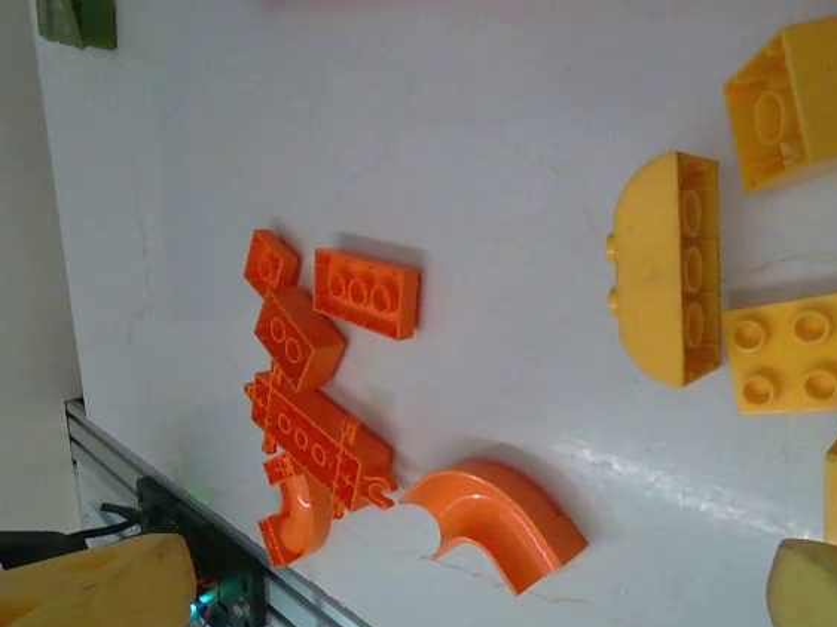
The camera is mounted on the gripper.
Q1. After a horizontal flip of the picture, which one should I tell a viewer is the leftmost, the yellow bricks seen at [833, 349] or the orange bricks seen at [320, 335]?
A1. The yellow bricks

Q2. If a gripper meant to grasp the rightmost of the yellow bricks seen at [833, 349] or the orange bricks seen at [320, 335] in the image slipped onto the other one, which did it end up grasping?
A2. The orange bricks

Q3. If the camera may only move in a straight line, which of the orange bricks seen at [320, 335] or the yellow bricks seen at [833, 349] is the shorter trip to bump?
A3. The yellow bricks

